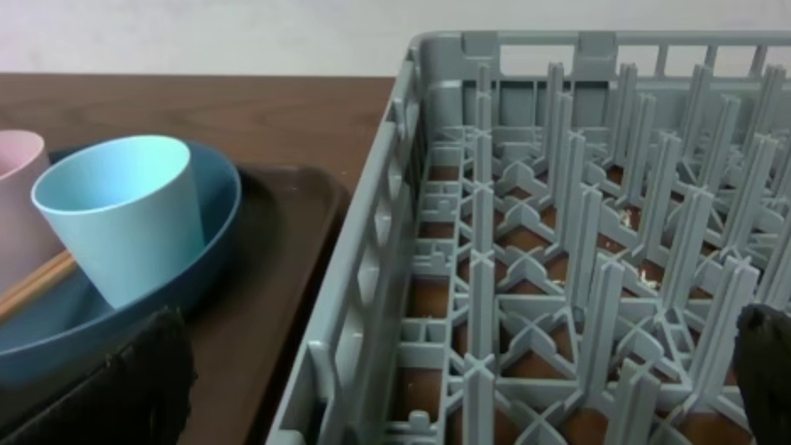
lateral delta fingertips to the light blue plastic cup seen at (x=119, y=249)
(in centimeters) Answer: left 16.3
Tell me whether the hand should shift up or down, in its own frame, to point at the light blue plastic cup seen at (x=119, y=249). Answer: down
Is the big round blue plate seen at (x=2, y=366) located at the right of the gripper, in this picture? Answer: Nope.
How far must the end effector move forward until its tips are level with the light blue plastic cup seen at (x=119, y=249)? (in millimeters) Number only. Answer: 151
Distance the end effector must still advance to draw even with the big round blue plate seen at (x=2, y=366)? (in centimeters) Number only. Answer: 10.6
